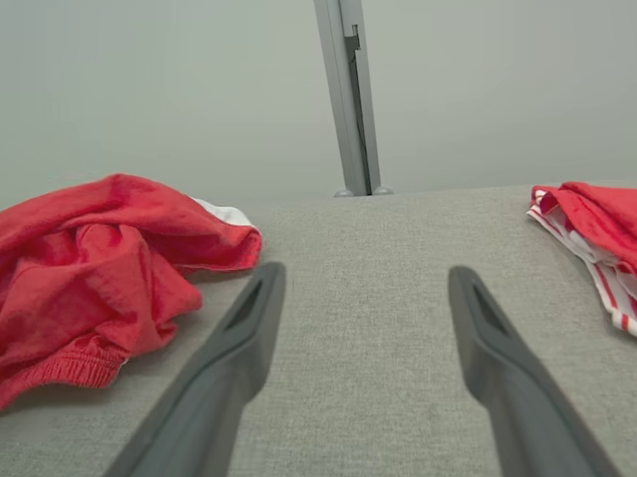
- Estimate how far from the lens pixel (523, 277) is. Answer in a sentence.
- That's 26.2 cm.
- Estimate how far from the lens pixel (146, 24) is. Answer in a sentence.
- That's 69.7 cm.
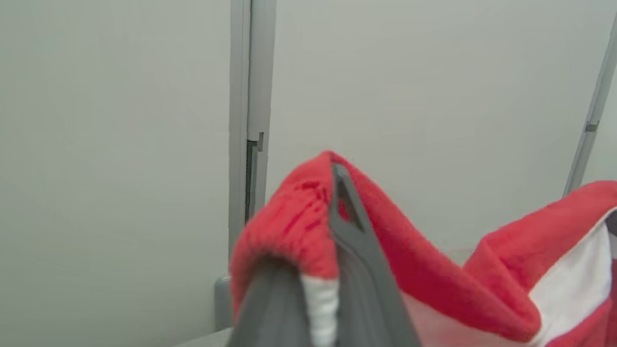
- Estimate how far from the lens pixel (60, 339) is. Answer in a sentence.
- That's 48.3 cm.
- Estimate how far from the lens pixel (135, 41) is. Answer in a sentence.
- That's 41.3 cm.
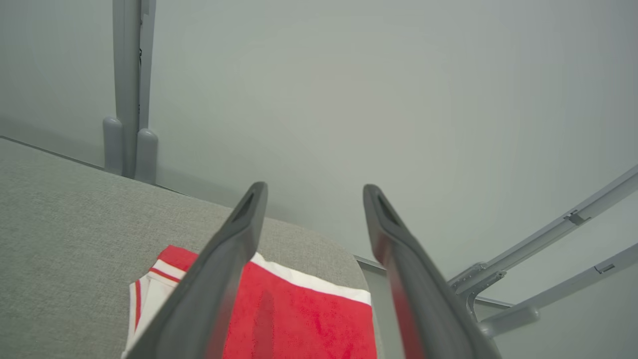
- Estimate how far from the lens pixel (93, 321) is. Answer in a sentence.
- That's 17.0 cm.
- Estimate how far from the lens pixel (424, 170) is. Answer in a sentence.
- That's 58.0 cm.
